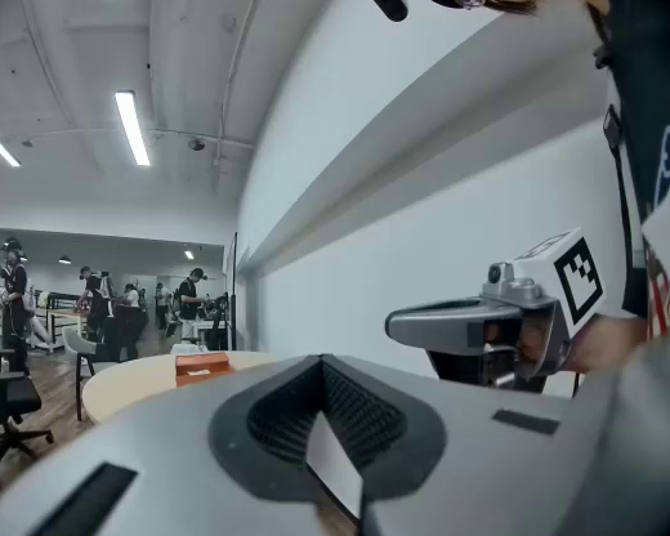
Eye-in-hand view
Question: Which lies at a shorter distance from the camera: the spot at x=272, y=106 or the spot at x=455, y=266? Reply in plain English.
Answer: Comparing the spot at x=272, y=106 and the spot at x=455, y=266, the smaller distance from the camera belongs to the spot at x=455, y=266.

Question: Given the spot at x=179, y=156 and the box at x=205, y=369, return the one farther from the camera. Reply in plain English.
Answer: Of the spot at x=179, y=156 and the box at x=205, y=369, the one with the larger depth is the spot at x=179, y=156.

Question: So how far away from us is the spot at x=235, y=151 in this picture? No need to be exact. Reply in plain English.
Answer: The spot at x=235, y=151 sits 227 cm from the camera.

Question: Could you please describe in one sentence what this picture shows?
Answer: A gripper with black ribbed fingers is seen up close in a white-walled room, with a second handheld device bearing a black-and-white marker on the right, an orange box on a round table, and several people working in the background.

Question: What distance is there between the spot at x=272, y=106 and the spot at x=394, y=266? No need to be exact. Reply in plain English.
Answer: The actual distance between the spot at x=272, y=106 and the spot at x=394, y=266 is close to 205 cm.

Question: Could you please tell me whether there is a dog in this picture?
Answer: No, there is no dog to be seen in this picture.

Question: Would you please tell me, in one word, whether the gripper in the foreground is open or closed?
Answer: Open

